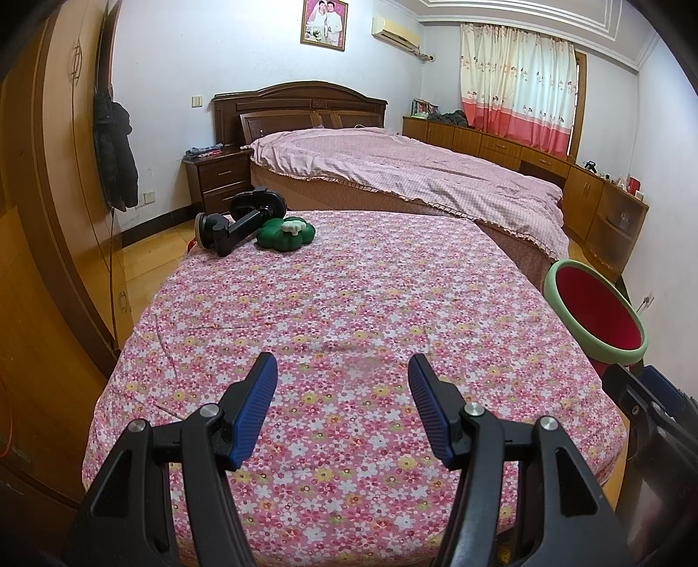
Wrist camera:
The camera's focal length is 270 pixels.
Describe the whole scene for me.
This is a bedroom with a large bed that has a dark wooden headboard and a pink cover, with wooden cabinets beyond it and a curtained window. In front is a surface covered in pink floral cloth, holding a black device and a green flower-shaped object. Two black gripper jaws with blue pads reach in from the bottom of the view.
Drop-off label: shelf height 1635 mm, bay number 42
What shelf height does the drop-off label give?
1635 mm
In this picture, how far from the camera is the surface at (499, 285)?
Around 13.9 inches
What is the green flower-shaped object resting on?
The pink floral cloth
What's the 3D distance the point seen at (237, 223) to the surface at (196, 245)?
Around 3.8 inches
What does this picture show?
It shows a bedroom seen from a gripper's camera, with a floral-covered surface in front of a large bed.
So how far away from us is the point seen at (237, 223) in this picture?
Around 15.5 inches
